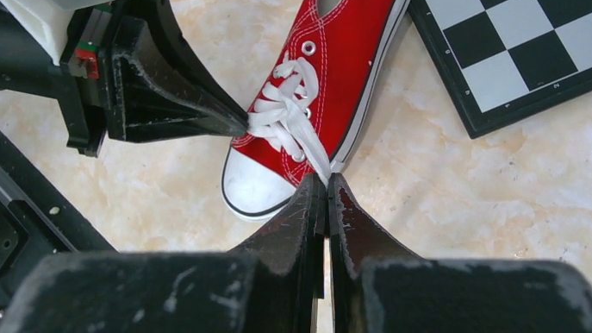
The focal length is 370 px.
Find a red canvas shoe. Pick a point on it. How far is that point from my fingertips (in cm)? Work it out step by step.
Where the fingertips would meet: pixel (326, 180), depth ≈ 14.9 cm
Red canvas shoe: pixel (312, 147), depth ≈ 14.5 cm
Ahead = object depth - fingertip depth = 14.5 - 14.9 = -0.4 cm
Right of the fingertips ≈ -0.5 cm
Down from the fingertips ≈ -1.3 cm
Distance = √(ahead² + right² + down²) = √((-0.4)² + (-0.5)² + (-1.3)²) = 1.4 cm
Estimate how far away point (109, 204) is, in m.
0.362
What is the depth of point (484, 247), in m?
0.274
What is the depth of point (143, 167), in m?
0.359
